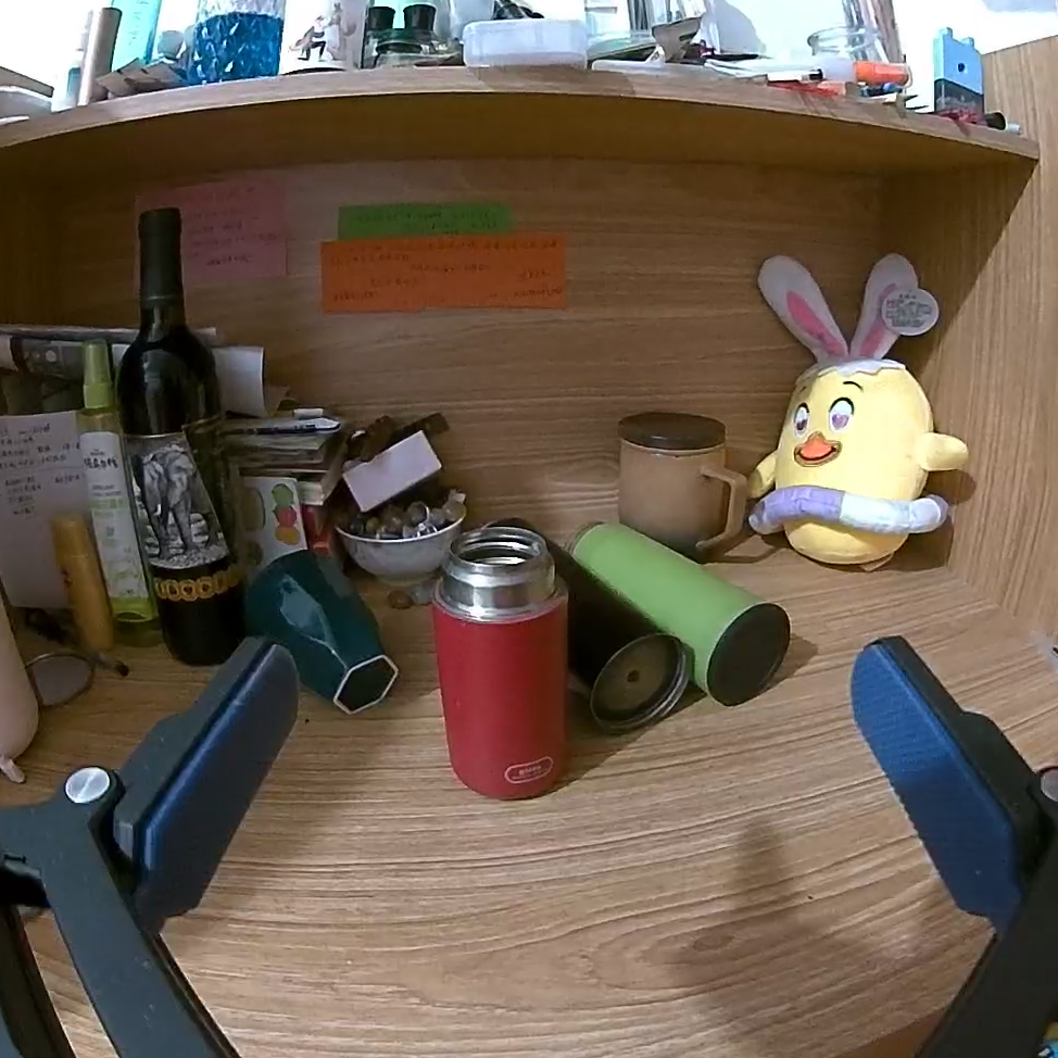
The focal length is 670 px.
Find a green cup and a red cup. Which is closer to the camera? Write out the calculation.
Green cup: at (735, 635), depth ≈ 35.9 cm
Red cup: at (500, 616), depth ≈ 27.0 cm
Comparison: 27.0 < 35.9
Closer to the camera: red cup
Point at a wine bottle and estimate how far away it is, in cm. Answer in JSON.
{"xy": [168, 391], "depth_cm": 34.6}
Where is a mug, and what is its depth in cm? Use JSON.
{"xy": [681, 493], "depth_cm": 53.1}
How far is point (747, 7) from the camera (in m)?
0.53
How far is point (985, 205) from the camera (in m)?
0.45
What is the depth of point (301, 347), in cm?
53.5
